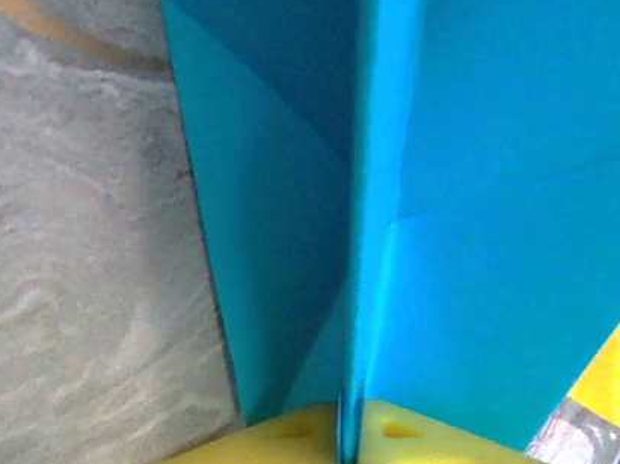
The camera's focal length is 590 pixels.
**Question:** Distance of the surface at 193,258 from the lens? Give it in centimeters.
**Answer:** 7.9cm

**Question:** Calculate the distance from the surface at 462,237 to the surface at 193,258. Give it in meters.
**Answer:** 0.035m

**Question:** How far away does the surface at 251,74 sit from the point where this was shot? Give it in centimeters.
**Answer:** 6.7cm

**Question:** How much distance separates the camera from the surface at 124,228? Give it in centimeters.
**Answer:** 7.1cm

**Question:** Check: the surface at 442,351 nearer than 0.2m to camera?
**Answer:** yep

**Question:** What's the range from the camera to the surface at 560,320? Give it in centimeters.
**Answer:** 7.5cm

